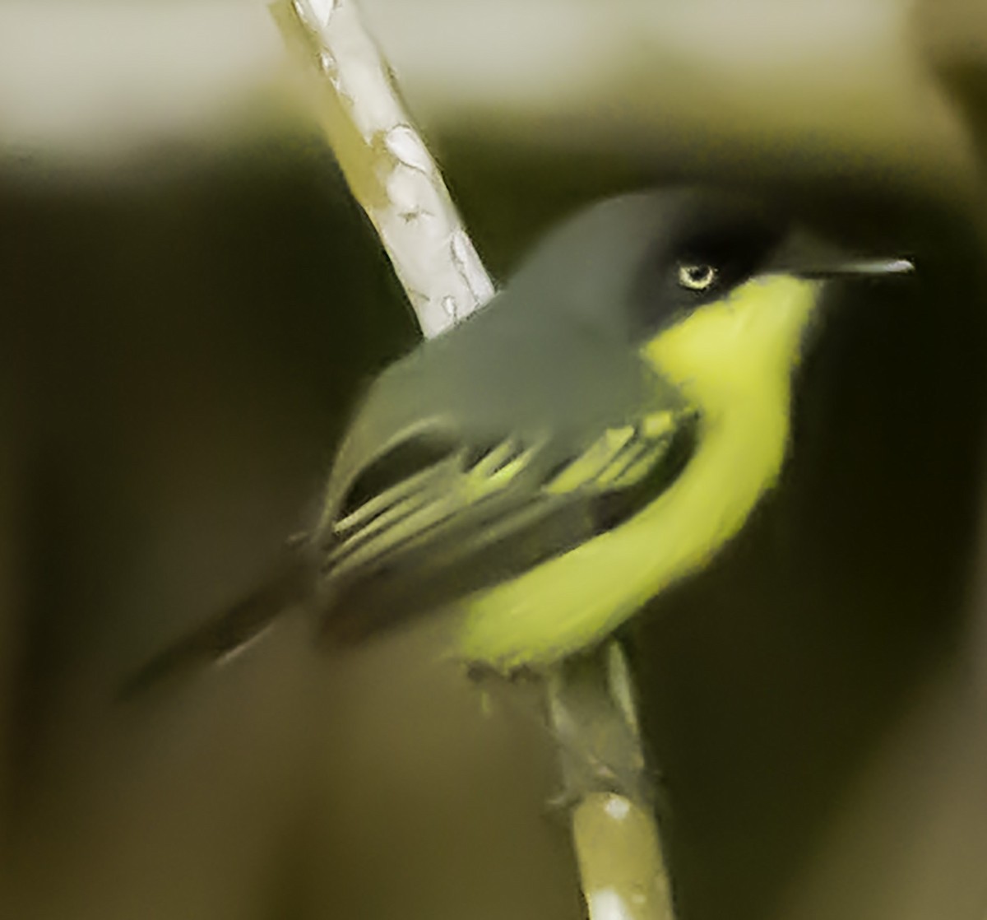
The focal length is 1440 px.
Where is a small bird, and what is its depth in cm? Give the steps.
Pixel: (567, 436)
Opposite edges: (128, 685), (821, 241)
Span in the image = sqrt((821 - 128)**2 + (685 - 241)**2) = 823 px
Actual span ~ 8.7 cm
Distance = focal length * actual span / span in the image = 1440 * 8.7 / 823 = 15.2 cm
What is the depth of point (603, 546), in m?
0.15
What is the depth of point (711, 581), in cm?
15.4
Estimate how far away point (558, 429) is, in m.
0.15
